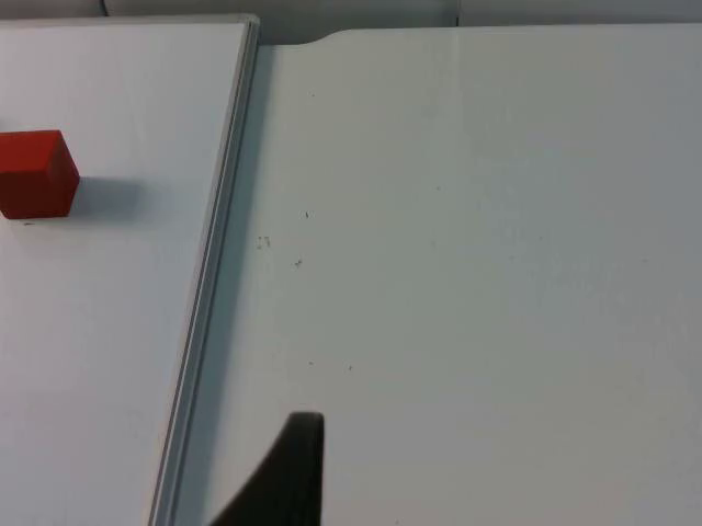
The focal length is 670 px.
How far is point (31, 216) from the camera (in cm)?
53.9
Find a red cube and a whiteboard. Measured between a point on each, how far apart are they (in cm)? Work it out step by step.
Red cube: pixel (40, 178), depth: about 51.0 cm
Whiteboard: pixel (101, 284), depth: about 49.9 cm
Gap in the image plane: about 9.5 cm
Depth gap = 51.0 - 49.9 = 1.1 cm
Straight-line distance = sqrt(gap in the image plane^2 + depth gap^2) = sqrt(9.5^2 + 1.1^2) = 9.6 cm
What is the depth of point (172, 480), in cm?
40.1
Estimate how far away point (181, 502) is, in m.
0.395
